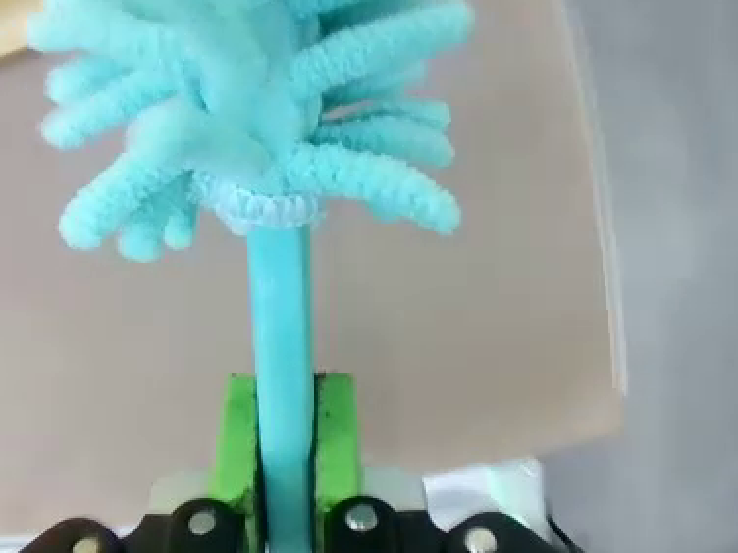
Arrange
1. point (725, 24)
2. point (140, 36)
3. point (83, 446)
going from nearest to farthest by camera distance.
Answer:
point (140, 36) → point (83, 446) → point (725, 24)

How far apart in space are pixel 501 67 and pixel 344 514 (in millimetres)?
498

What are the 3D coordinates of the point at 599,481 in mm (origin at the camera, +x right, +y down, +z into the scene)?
(563, 495, 1613)

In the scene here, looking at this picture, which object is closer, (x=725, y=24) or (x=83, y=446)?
(x=83, y=446)

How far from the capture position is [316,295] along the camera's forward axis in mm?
588

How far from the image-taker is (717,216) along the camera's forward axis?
57.82 inches

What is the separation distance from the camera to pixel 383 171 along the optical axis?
0.316 ft

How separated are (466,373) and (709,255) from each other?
3.676 ft

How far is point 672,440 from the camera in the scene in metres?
1.603

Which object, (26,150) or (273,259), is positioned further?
(26,150)

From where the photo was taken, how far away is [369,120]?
0.100 metres

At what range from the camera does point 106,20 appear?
0.284 ft

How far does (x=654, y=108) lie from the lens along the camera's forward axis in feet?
4.562

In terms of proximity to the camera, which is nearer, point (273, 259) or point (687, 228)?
point (273, 259)

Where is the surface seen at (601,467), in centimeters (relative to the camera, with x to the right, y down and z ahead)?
(56.2, 45.8, 160.3)

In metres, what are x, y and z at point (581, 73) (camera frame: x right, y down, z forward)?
(0.180, -0.164, 0.556)

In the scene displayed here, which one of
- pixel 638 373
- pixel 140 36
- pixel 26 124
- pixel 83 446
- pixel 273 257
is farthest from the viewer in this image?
pixel 638 373

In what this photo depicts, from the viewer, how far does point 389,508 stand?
0.108m

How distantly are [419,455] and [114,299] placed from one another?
0.999 feet

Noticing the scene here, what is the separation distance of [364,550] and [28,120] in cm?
53.6

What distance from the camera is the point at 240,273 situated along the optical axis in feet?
1.892

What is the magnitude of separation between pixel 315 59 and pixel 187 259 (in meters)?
0.503

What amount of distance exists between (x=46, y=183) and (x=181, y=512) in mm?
516
